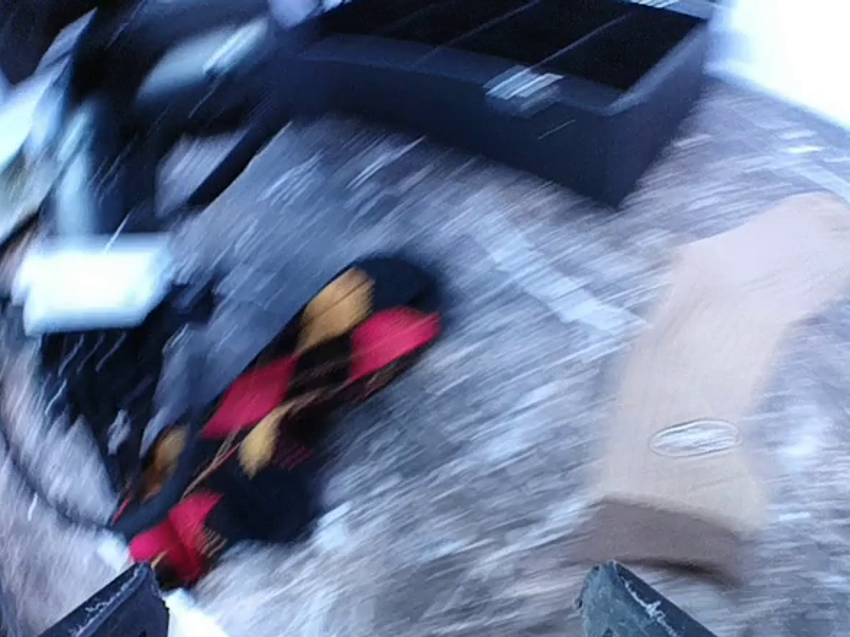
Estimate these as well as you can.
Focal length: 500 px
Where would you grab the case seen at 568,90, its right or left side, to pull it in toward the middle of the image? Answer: Left
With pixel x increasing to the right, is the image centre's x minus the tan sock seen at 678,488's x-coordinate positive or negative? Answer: Negative
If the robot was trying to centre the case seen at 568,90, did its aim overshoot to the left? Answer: Yes
